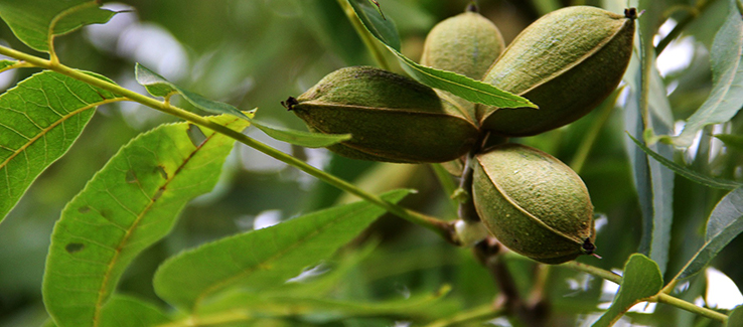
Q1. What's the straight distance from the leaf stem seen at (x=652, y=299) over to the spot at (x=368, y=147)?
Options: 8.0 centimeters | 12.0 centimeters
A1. 8.0 centimeters

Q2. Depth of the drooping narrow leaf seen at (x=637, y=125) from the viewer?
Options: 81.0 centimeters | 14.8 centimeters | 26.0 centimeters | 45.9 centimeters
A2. 26.0 centimeters

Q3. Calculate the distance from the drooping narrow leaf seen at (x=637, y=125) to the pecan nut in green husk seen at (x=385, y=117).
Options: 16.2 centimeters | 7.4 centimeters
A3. 7.4 centimeters

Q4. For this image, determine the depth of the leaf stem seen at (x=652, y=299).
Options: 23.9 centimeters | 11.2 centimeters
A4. 23.9 centimeters

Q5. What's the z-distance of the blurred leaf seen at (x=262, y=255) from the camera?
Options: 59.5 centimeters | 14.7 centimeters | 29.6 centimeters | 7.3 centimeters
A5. 29.6 centimeters

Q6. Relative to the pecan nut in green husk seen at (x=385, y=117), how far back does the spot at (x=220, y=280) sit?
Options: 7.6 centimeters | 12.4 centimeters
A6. 7.6 centimeters

